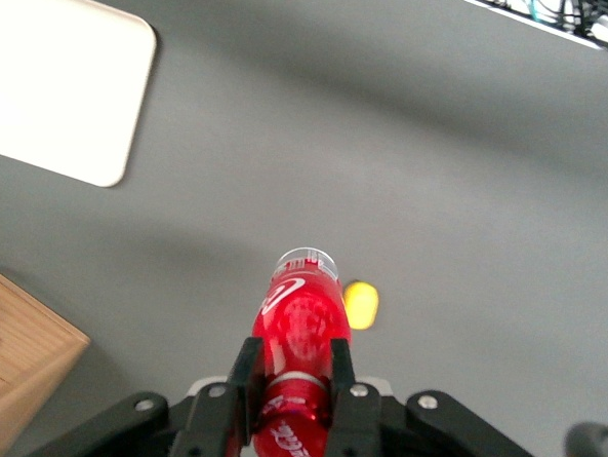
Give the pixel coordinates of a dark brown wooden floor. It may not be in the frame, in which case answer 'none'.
none
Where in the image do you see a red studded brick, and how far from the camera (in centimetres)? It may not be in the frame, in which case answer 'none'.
none
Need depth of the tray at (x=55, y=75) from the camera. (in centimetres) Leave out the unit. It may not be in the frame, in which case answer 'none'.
61.7
